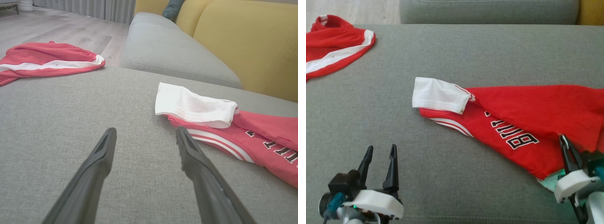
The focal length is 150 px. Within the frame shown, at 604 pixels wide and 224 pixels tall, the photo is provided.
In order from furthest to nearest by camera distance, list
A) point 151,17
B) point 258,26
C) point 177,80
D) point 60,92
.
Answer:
point 151,17 > point 258,26 > point 177,80 > point 60,92

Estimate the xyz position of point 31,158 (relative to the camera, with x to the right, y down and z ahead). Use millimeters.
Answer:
(-137, 54, 168)

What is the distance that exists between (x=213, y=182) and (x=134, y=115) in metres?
0.20

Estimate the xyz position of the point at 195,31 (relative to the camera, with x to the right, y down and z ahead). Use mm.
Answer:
(448, -771, 1483)

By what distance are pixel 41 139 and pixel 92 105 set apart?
0.312 ft

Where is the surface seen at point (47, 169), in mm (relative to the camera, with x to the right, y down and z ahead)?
(-114, 65, 162)

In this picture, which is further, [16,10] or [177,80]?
[16,10]

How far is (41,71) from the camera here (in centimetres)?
30.8

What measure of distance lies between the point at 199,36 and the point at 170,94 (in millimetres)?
1354

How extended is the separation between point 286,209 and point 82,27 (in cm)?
285.1

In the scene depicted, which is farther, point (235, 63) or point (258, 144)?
point (235, 63)

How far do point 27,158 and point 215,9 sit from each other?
1487mm

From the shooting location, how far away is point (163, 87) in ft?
0.92

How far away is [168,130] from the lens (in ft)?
0.80

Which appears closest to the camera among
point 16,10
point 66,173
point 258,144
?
point 66,173

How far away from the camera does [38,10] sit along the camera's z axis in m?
2.79

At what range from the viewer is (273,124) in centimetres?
28.9

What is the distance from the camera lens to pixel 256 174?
213 millimetres

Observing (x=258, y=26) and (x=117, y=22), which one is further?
(x=117, y=22)

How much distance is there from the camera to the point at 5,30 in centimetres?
156.0

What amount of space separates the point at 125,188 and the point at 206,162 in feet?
0.40

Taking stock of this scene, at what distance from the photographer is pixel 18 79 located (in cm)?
29.9

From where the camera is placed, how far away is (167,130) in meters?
0.24
